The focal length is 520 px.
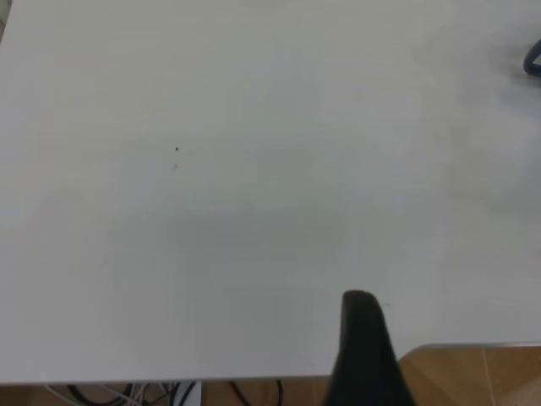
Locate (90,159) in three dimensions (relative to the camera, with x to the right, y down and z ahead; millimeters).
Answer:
(-198, -53, 553)

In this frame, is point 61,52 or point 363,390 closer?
point 363,390

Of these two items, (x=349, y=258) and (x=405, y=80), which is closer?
(x=349, y=258)

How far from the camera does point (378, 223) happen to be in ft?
1.703

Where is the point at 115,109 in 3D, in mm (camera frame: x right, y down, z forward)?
(-179, -111, 579)

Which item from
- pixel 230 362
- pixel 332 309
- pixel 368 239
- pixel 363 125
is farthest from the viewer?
pixel 363 125

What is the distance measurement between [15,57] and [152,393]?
0.881 m

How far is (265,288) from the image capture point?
1.620 ft

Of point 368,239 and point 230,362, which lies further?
point 368,239

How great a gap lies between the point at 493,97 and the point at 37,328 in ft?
1.721

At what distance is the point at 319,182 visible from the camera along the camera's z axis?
539mm

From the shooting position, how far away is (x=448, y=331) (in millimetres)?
475

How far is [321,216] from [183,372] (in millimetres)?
198

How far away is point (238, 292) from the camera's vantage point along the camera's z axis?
0.493m

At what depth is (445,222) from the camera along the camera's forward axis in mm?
518

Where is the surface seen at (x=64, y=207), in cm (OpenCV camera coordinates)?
(-21.5, -0.2, 53.1)

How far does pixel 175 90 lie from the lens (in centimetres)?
58.8

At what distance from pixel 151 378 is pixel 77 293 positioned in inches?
4.34

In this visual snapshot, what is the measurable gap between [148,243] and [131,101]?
17.3 cm

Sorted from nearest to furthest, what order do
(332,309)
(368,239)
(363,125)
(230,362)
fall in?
(332,309)
(230,362)
(368,239)
(363,125)

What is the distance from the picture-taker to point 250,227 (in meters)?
0.519

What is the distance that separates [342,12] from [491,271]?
0.349 metres

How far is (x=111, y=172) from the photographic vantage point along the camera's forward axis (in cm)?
54.7
